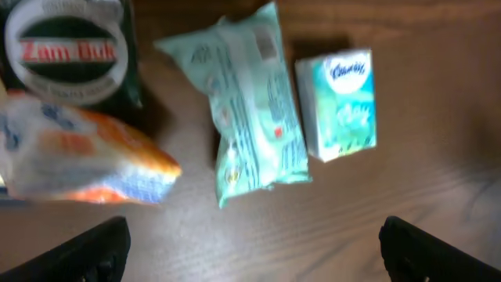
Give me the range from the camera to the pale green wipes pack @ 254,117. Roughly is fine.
Roughly 15 cm

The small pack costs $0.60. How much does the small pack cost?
The small pack costs $0.60.

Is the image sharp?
No, the image is rather blurry.

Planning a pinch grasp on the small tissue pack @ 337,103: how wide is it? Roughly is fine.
Roughly 5 cm

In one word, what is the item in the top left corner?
Box

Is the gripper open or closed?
The gripper is open.

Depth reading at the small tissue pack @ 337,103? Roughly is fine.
Roughly 18 cm

